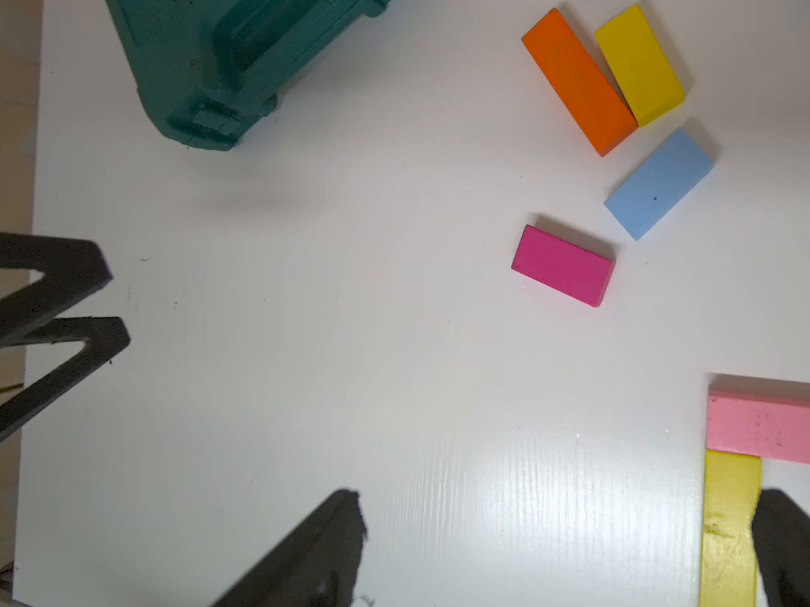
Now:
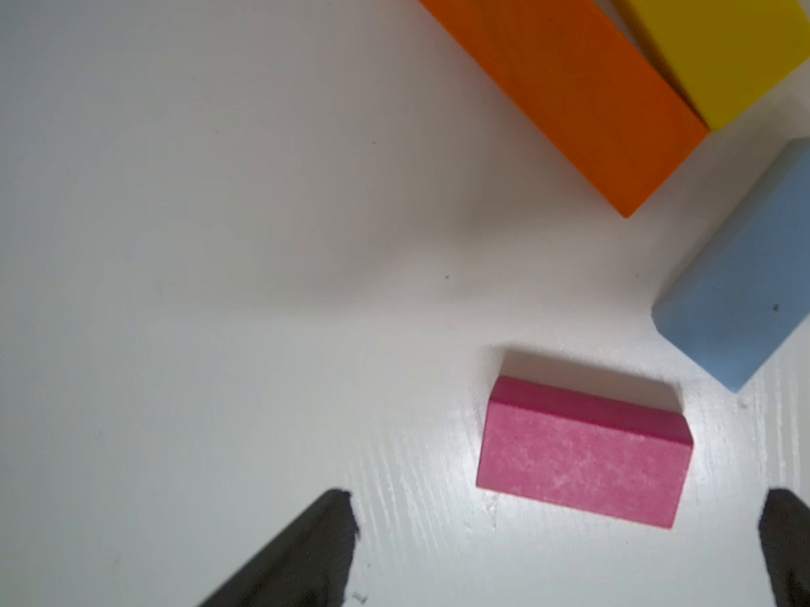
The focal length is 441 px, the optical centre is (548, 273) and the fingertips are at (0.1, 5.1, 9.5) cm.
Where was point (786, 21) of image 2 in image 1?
[670, 83]
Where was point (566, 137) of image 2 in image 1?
[579, 117]
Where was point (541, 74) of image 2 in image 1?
[574, 93]
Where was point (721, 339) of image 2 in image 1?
[630, 211]
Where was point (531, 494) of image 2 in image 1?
[534, 276]
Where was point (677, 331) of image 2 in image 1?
[611, 205]
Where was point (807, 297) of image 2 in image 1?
[672, 196]
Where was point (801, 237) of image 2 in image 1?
[670, 169]
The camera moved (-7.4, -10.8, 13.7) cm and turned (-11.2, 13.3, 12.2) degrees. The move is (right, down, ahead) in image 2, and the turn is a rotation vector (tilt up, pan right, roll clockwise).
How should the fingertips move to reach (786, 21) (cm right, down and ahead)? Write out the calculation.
In image 1: (670, 83)
Lens distortion: small
With the camera's turn undone = (670, 83) rotated by (11.2, -13.3, -12.2) degrees = (517, -36)
Parallax in x = 517 - 786 = -269 px
Pixels from centre = 517 - 548 = -31 px
Depth = (focal length * move right - pixels from centre * move ahead) / parallax = (441 * (-7.4) - (-31) * 13.7) / (-269) = (-3263.4 - (-424.7)) / (-269) = -2838.7 / (-269) = 10.6 cm
Right of the camera ≈ 5.7 cm
Down from the camera ≈ -5.7 cm
From the fingertips = (right, down, depth) - fingertips = (5.7, -5.7, 10.6) - (0.1, 5.1, 9.5) = (5.6, -10.8, 1.1) cm
Is that point where the fingertips would close? no
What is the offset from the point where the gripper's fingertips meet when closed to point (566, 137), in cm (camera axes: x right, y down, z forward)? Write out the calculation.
In image 1: (579, 117)
Lens distortion: small
With the camera's turn undone = (579, 117) rotated by (11.2, -13.3, -12.2) degrees = (426, 15)
Parallax in x = 426 - 566 = -140 px
Pixels from centre = 426 - 548 = -122 px
Depth = (focal length * move right - pixels from centre * move ahead) / parallax = (441 * (-7.4) - (-122) * 13.7) / (-140) = (-3263.4 - (-1671.4)) / (-140) = -1592 / (-140) = 11.4 cm
Right of the camera ≈ 0.5 cm
Down from the camera ≈ -3.3 cm
From the fingertips = (right, down, depth) - fingertips = (0.5, -3.3, 11.4) - (0.1, 5.1, 9.5) = (0.4, -8.4, 1.9) cm
Is that point where the fingertips would close? no
